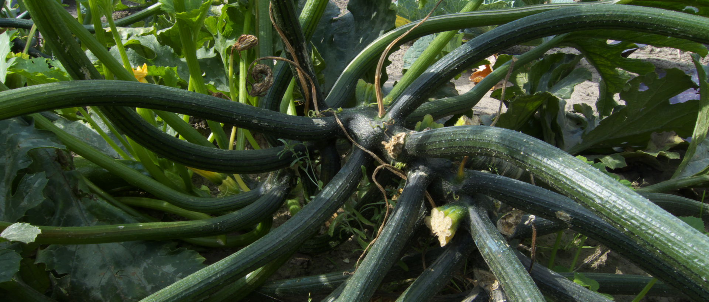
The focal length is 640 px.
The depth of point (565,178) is 46.8 cm.
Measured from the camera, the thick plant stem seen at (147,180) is 69.0 cm away.
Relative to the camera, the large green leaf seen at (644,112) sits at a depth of 80.4 cm.
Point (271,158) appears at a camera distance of 65.5 cm.
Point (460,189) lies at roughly 57.4 cm from the camera.
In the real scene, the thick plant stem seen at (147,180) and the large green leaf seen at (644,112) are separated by 60.6 cm, point to point.
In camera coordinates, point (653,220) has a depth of 43.8 cm.
